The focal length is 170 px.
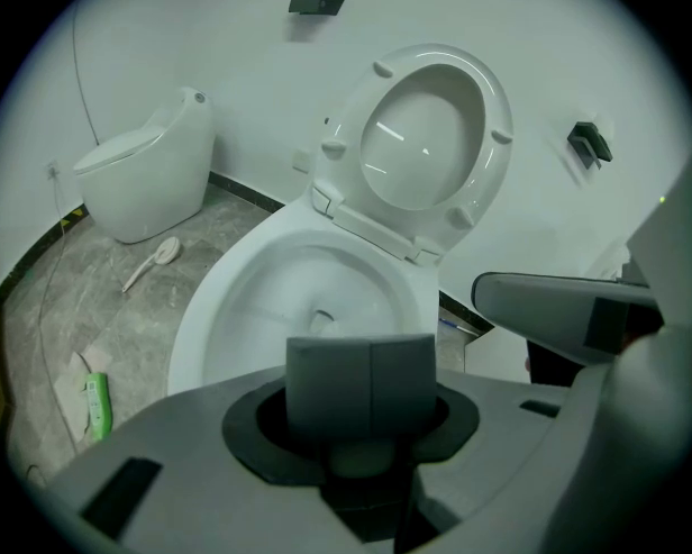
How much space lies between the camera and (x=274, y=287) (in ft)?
1.16

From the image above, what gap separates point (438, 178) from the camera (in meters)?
0.31

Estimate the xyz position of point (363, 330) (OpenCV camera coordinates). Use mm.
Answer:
(45, 141, 429)

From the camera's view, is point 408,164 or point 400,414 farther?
point 408,164

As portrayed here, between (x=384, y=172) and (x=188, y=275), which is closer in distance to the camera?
(x=384, y=172)

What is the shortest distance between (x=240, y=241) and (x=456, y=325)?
1089mm

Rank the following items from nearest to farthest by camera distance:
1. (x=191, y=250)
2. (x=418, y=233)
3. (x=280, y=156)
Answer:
(x=418, y=233) → (x=191, y=250) → (x=280, y=156)

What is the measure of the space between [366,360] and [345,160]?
1.160 feet

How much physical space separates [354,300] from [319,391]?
38.8 centimetres

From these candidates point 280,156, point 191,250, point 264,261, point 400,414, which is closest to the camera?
point 400,414

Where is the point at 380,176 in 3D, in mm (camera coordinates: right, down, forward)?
(75, -219, 335)

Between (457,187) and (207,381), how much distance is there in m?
0.48

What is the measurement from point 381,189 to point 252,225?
751mm

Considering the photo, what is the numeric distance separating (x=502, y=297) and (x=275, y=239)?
29.4 centimetres

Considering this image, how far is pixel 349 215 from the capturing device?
0.34m

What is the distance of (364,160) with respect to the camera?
31.7 centimetres

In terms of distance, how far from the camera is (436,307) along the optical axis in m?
0.31

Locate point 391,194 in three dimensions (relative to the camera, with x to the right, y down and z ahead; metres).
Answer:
(0.101, -0.182, 0.348)

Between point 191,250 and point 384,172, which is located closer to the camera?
point 384,172

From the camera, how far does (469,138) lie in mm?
242

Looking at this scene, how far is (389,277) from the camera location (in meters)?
0.35

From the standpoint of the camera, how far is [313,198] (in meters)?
0.34

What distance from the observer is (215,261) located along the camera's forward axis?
2.026ft
